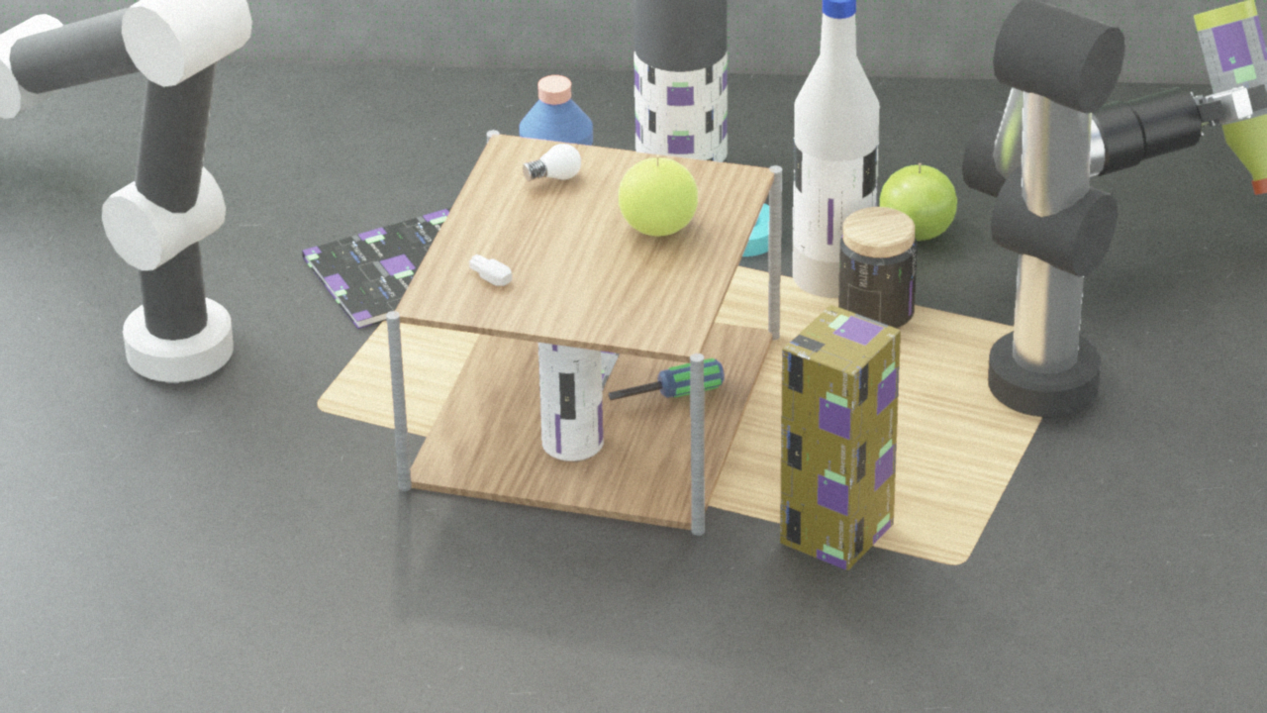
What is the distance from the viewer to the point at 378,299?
3107mm

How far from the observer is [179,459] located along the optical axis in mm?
2930

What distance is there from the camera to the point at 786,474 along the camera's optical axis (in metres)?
2.775

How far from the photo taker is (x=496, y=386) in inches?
117.99

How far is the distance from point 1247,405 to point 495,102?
864 millimetres

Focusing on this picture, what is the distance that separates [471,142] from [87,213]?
38.6 cm

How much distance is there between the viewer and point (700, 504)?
2.814 meters

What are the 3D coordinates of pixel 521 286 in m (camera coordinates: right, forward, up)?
(-0.094, 2.818, 0.059)

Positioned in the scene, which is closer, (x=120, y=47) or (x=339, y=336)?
(x=120, y=47)

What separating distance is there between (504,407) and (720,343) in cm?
21.4

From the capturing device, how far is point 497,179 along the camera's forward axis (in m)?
2.953

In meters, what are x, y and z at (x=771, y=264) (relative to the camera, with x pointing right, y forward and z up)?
(0.124, 3.013, 0.082)

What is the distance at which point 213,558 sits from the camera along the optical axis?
111.00 inches

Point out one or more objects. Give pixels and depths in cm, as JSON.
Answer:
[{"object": "screwdriver", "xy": [676, 381], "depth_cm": 296.3}, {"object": "can", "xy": [570, 402], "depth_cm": 286.3}]

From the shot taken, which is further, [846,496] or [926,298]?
[926,298]

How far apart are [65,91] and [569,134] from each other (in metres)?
0.604

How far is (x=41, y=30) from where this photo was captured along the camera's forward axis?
3.219 meters

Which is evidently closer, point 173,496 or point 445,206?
point 173,496
